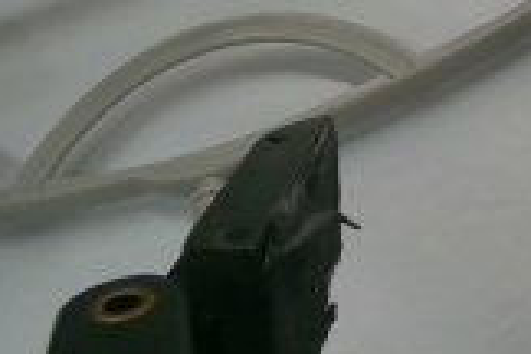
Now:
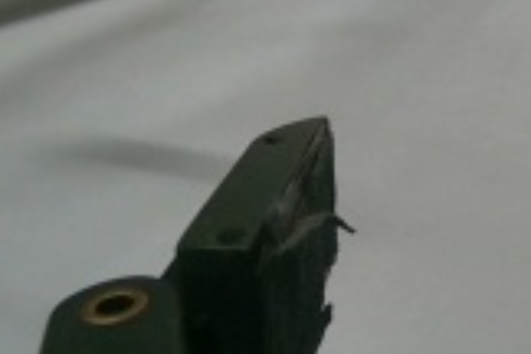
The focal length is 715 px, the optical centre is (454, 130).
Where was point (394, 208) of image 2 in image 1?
out of view
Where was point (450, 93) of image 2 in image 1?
out of view
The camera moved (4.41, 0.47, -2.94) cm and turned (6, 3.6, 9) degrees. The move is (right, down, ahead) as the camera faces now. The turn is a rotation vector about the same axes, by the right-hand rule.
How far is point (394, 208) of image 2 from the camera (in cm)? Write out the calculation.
Match in image 1: out of view, so can't triangulate
Depth by eye ≈ 20.3 cm
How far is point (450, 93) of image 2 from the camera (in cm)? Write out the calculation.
Match in image 1: out of view, so can't triangulate
Depth by eye ≈ 22.1 cm
